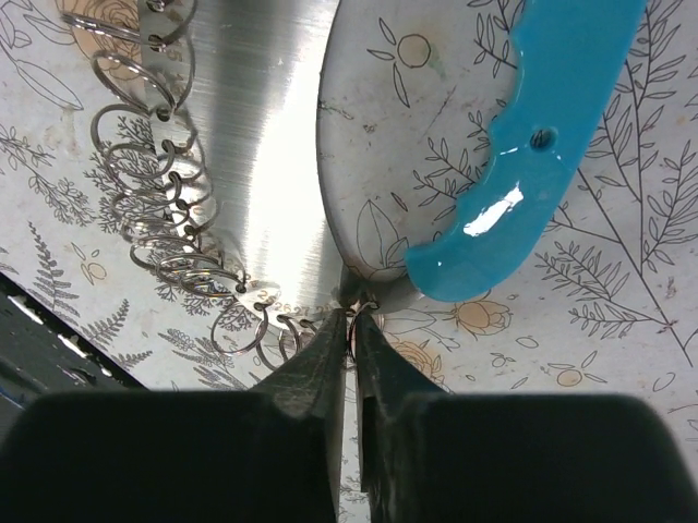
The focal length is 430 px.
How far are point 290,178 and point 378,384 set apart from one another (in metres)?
0.074

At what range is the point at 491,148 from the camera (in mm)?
118

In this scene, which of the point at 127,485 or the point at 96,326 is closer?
the point at 127,485

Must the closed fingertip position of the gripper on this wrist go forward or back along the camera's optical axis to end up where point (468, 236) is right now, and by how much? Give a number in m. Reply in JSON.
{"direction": "back", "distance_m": 0.019}

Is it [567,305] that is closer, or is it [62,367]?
[567,305]

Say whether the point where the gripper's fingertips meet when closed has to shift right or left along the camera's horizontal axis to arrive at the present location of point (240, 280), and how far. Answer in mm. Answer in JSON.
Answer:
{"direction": "left", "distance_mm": 41}

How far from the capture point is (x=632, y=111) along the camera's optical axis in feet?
0.359

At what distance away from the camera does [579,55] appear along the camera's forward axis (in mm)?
101

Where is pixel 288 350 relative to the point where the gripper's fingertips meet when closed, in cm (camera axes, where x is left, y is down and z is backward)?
(2.5, 1.6, -2.4)

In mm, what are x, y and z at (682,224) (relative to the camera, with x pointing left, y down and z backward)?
(-97, -12, -124)

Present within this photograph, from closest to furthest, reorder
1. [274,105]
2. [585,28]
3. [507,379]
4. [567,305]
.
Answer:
[585,28] < [274,105] < [567,305] < [507,379]

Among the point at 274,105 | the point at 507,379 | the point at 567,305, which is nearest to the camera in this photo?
the point at 274,105

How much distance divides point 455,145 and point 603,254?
6.0 centimetres

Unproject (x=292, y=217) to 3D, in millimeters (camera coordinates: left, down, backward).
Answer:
(20, -16, -139)

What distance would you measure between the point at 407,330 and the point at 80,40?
0.136 meters

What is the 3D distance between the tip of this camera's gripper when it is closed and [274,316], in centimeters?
3.3

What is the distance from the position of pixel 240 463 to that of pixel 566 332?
14.7cm

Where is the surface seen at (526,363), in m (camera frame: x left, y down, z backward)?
(-0.066, 0.037, -0.161)

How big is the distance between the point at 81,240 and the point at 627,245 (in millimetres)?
186

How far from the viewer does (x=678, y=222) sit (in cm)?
12.4

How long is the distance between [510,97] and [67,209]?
149mm

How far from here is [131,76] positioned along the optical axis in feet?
0.395

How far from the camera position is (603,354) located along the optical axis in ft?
0.507

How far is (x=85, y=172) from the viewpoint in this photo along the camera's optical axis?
5.50 inches

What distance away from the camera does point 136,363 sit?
0.190 m

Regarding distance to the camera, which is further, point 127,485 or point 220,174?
point 220,174

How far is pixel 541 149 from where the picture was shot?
0.373ft
